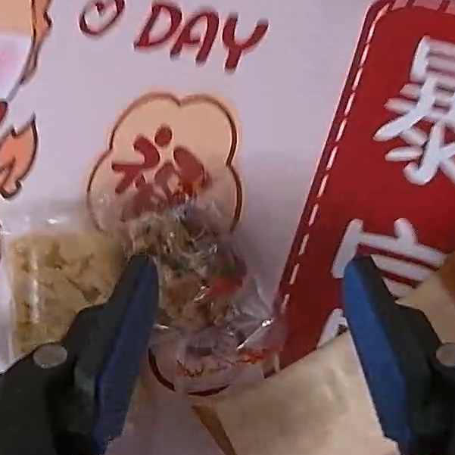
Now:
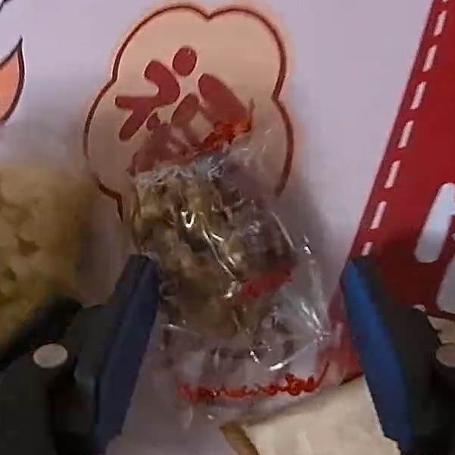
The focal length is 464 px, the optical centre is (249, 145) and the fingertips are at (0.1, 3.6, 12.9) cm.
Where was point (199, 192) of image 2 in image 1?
[172, 229]
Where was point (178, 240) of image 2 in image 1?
[161, 263]
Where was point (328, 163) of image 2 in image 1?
[268, 207]
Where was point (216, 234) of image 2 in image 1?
[187, 256]
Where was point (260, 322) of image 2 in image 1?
[219, 318]
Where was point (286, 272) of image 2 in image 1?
[239, 281]
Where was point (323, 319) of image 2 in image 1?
[267, 319]
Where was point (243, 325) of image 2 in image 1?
[207, 320]
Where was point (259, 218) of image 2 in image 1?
[215, 243]
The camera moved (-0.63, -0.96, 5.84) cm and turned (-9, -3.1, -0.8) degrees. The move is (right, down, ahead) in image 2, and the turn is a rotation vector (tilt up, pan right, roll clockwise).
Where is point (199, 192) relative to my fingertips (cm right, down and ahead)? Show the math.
Same point in image 1: (172, 229)
Lens distortion: small
Without the rotation = (172, 229) rotated by (9, 3.1, 0.8) degrees = (198, 154)
Disparity in y = 154 − 192 = -38 px
Pixels from centre = 154 − 145 = 9 px
Depth = (focal length × move down − pixels from centre × move ahead) / disparity = (464 × (-0.96) − 9 × 5.84) / (-38) = (-445.44 − 52.56) / (-38) = -498 / (-38) = 13.1 cm
Right of the camera = (x − centre x) × depth / focal length = (199 − 249) × 13.1 / 464 = -1.4 cm
Down from the camera = (y − centre y) × depth / focal length = (192 − 145) × 13.1 / 464 = 1.3 cm
From the fingertips = (right, down, depth) − fingertips = (-1.4, 1.3, 13.1) − (0.1, 3.6, 12.9) = (-1.5, -2.3, 0.2) cm
Between the fingers? no
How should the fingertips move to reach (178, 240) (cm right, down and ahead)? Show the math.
Same point in image 1: (161, 263)
Lens distortion: small
Without the rotation = (161, 263) rotated by (9, 3.1, 0.8) degrees = (188, 186)
Disparity in y = 186 − 240 = -54 px
Pixels from centre = 186 − 145 = 41 px
Depth = (focal length × move down − pixels from centre × move ahead) / disparity = (464 × (-0.96) − 41 × 5.84) / (-54) = (-445.44 − 239.44) / (-54) = -684.88 / (-54) = 12.7 cm
Right of the camera = (x − centre x) × depth / focal length = (178 − 249) × 12.7 / 464 = -1.9 cm
Down from the camera = (y − centre y) × depth / focal length = (240 − 145) × 12.7 / 464 = 2.6 cm
From the fingertips = (right, down, depth) − fingertips = (-1.9, 2.6, 12.7) − (0.1, 3.6, 12.9) = (-2.0, -1.0, -0.2) cm
Between the fingers? maybe
